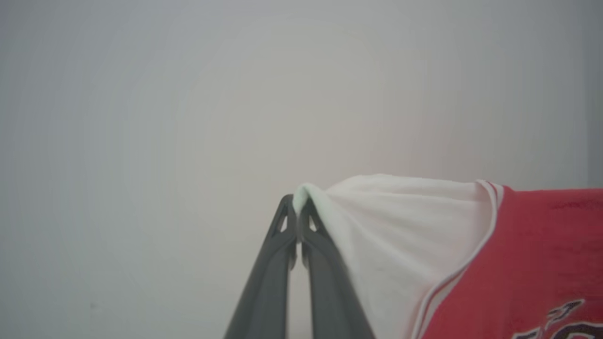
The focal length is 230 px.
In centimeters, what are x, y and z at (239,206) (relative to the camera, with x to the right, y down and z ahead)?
(-7.7, 5.5, 28.0)

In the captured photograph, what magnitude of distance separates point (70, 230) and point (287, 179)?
322mm

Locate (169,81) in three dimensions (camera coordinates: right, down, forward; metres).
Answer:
(-0.173, -0.106, 0.293)

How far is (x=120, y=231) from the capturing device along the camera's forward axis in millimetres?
285

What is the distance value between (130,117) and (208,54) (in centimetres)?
13.2

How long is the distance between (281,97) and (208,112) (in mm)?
95

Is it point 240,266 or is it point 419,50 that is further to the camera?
point 419,50

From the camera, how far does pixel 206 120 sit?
284mm

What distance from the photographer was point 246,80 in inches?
11.40

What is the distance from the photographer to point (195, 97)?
0.290 m

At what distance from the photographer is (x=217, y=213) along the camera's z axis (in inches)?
10.82

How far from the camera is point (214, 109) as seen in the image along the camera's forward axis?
0.288m

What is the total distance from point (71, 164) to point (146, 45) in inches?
7.86

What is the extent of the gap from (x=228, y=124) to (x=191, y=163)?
0.064m

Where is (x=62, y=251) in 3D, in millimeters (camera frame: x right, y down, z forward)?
(-344, 129, 305)

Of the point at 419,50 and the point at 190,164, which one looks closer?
the point at 190,164

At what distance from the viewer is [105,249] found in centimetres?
29.2

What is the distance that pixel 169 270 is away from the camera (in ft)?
0.921

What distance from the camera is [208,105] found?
0.288 meters

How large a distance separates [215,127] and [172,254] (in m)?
0.166

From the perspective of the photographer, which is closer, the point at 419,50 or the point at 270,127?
the point at 270,127
